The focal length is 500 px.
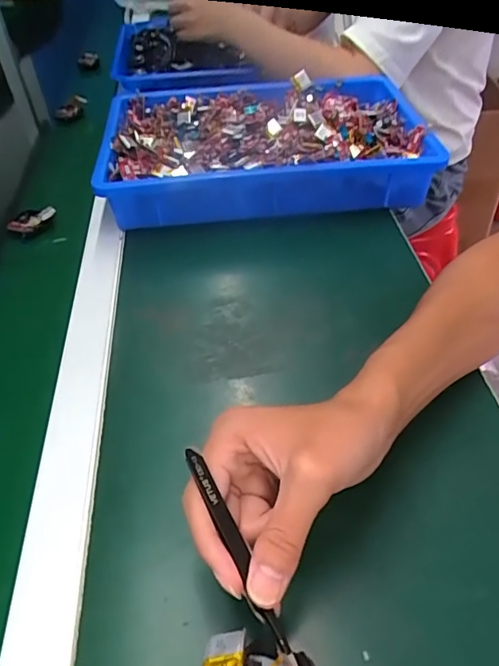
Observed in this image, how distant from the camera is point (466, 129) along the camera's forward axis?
0.899 meters

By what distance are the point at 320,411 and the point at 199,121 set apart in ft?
1.436

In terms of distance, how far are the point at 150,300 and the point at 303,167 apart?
0.206 m

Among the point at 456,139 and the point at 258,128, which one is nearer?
the point at 258,128

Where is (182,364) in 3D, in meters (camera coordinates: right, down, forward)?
(-0.056, 0.026, 0.418)

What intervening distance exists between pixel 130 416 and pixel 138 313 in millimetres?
114

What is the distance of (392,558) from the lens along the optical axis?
0.306 meters

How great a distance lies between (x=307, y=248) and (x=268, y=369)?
0.177m

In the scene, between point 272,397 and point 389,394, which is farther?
point 272,397

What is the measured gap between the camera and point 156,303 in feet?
1.576

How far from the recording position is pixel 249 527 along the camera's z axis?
0.278 meters

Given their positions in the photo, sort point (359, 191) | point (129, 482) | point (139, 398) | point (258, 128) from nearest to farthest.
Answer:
point (129, 482) → point (139, 398) → point (359, 191) → point (258, 128)

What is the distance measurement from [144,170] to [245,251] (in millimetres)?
150

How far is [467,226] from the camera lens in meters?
1.403

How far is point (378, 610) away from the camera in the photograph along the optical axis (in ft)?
0.937

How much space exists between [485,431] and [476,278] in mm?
116

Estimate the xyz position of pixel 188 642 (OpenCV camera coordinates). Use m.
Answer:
(-0.034, 0.171, 0.278)

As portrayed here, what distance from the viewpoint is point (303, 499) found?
0.817ft

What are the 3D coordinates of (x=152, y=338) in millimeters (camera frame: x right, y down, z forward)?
(-85, 5, 438)

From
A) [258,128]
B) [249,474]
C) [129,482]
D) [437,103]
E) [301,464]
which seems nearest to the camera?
[301,464]

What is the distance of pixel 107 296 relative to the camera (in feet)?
1.716

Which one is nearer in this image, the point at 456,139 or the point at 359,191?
the point at 359,191

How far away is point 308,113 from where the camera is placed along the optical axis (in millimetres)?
597
